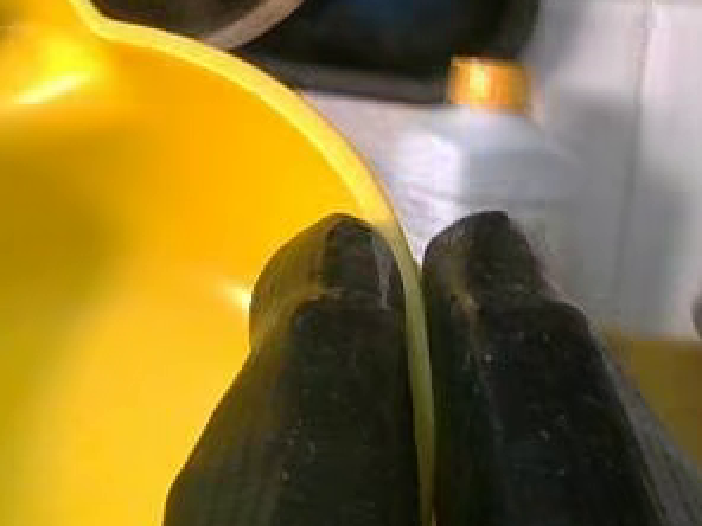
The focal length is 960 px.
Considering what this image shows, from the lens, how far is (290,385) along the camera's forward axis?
67 mm

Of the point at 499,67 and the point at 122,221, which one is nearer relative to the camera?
the point at 122,221

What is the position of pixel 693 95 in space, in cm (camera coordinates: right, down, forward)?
(18.5, -9.1, 51.8)

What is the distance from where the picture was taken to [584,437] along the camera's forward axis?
6.4cm

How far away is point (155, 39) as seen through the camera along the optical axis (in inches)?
4.96

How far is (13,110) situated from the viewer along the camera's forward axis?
0.487ft

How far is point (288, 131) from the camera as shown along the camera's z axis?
11.4cm

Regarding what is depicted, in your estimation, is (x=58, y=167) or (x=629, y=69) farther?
(x=629, y=69)

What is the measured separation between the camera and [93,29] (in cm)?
13.1

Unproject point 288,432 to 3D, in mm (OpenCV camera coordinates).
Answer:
(-4, 11, 63)

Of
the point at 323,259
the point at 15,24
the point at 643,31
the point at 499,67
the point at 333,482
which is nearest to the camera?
the point at 333,482

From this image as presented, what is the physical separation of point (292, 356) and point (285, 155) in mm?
54

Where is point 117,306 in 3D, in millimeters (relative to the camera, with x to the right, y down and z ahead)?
(-39, 7, 157)

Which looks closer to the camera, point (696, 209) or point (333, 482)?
point (333, 482)

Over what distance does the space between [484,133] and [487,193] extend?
0.094 ft

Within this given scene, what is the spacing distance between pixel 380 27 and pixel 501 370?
1.442ft

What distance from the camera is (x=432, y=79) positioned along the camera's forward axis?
503 millimetres

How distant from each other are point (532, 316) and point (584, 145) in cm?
47.2

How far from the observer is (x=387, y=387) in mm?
69

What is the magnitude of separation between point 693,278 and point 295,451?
507mm

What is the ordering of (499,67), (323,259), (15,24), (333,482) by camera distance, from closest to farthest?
(333,482) → (323,259) → (15,24) → (499,67)

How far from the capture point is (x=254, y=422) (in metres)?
0.066

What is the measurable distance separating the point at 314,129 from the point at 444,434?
0.047 meters
